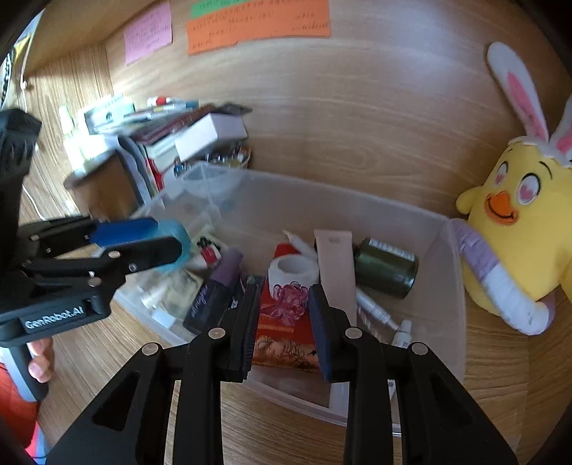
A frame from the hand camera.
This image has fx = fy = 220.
How far does the red booklet at <286, 343> lie from the point of view of this shot? A rough figure will do.
Answer: 13 centimetres
How far does the spot at pixel <355, 167> lie from the point of view of this shot? A rough figure will do.
Answer: 26 centimetres
How far does the spot at pixel <419, 113> lie from the point of view of this shot? A rough figure will do.
Answer: 18 centimetres
How far does the spot at pixel <281, 332> lie from the point of view of this shot? A rough figure will do.
Answer: 14 centimetres
